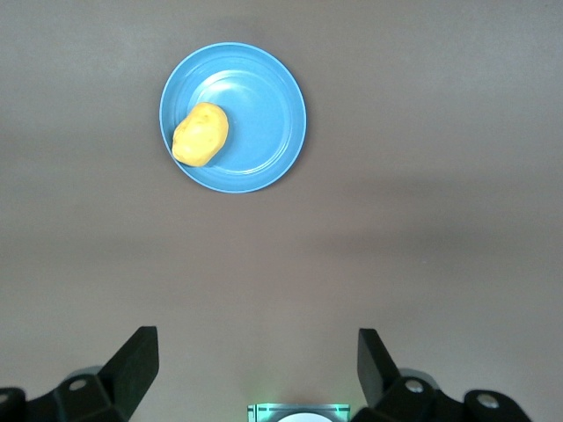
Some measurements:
(1) If you resized a life-size image of the plate located at 237,76 to match the actual dimensions of the potato, would you be enlarging it?
a. yes
b. no
Solution: b.
(2) Would the gripper need to open less wide for the potato than for the plate located at 237,76?
a. no
b. yes
Solution: b.
